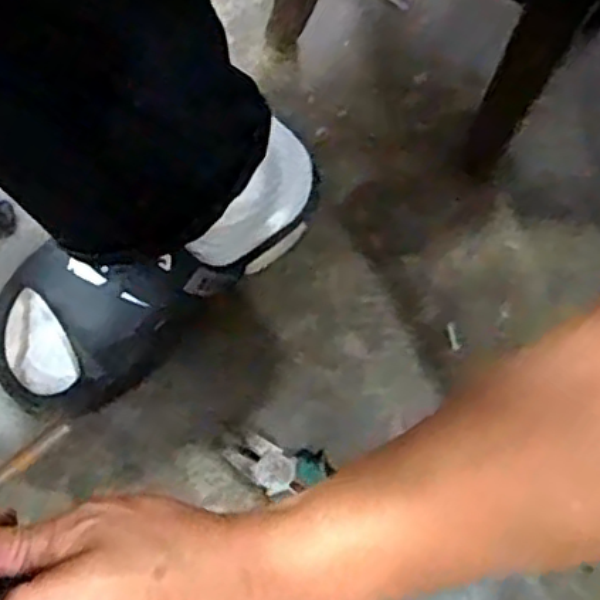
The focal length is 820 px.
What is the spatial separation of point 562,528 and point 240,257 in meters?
0.311

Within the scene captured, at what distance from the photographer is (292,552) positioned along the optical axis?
12.69 inches

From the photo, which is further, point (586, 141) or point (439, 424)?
point (586, 141)

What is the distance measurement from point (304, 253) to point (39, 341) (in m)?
0.213

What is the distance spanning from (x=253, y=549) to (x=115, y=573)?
0.055m

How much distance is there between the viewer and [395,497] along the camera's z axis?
0.318 meters

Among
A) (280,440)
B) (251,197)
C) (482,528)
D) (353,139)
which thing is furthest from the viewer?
(353,139)

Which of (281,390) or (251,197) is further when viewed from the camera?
(281,390)

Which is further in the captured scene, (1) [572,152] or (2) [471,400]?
(1) [572,152]

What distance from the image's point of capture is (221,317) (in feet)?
2.040

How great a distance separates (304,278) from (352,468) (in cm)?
31.0

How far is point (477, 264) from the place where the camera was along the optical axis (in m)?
0.656

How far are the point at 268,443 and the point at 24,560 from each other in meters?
0.269

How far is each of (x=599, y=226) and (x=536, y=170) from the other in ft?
0.220

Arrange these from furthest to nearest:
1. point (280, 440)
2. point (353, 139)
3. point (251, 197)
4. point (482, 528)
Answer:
point (353, 139), point (280, 440), point (251, 197), point (482, 528)

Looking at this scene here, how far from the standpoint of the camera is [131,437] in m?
0.575

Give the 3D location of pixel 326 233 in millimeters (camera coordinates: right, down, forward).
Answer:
(19, -51, 646)

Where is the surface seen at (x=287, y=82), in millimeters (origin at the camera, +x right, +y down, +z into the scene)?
(-12, -183, 704)

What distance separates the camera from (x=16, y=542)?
33.1cm

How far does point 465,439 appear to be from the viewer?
323 mm

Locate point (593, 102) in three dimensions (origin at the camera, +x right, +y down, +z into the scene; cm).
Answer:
(22.6, -15.4, 68.8)

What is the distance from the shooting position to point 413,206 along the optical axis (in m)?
0.664

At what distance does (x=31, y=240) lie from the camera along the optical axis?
2.019 ft
